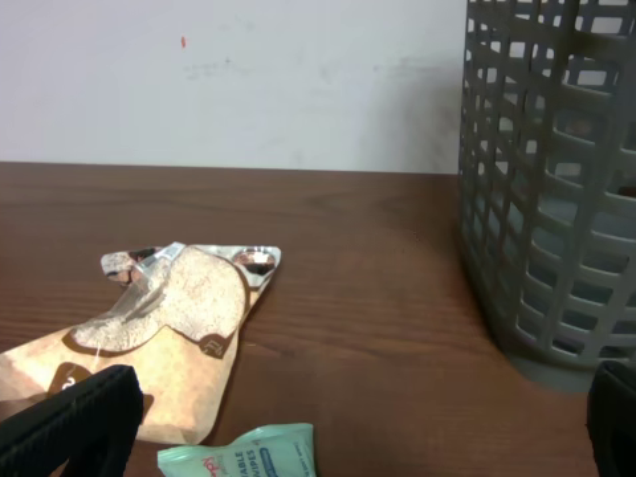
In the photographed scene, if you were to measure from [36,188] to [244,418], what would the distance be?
468mm

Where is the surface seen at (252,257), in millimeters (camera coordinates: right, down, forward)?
(-59, 17, 395)

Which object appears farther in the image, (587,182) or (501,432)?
(501,432)

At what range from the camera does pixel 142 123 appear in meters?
0.603

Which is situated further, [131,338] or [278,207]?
[278,207]

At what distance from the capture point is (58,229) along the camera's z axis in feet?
1.597

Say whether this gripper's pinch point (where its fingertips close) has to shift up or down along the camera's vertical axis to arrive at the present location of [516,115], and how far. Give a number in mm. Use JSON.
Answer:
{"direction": "up", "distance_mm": 107}

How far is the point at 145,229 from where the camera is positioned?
485 millimetres

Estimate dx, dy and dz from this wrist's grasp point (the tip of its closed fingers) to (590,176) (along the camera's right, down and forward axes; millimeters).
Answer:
(125, -63, 101)

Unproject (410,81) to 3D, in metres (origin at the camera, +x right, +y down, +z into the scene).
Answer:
(0.117, -0.199, 0.539)

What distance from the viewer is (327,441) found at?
10.43 inches

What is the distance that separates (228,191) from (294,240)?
150 millimetres

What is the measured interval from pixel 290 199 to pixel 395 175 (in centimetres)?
15.9

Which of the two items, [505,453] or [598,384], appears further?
[505,453]

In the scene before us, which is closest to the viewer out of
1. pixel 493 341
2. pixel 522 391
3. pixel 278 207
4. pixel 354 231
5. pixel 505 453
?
pixel 505 453

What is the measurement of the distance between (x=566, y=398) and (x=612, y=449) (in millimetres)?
257

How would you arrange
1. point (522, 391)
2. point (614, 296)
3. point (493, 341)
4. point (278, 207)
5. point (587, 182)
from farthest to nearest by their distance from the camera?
point (278, 207)
point (493, 341)
point (522, 391)
point (614, 296)
point (587, 182)

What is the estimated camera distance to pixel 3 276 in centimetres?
41.7

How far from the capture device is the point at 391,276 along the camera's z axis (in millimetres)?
408

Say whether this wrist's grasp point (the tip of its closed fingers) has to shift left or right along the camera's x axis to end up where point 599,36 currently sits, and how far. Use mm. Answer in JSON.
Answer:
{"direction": "right", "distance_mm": 112}

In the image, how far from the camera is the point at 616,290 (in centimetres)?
22.2

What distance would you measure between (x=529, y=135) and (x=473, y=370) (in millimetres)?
173

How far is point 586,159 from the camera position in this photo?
0.194 metres

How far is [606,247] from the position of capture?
8.27 inches

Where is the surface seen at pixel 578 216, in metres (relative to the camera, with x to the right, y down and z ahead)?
(0.133, -0.011, 0.211)

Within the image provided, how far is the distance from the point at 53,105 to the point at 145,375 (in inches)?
18.71

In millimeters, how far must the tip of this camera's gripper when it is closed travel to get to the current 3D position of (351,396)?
212
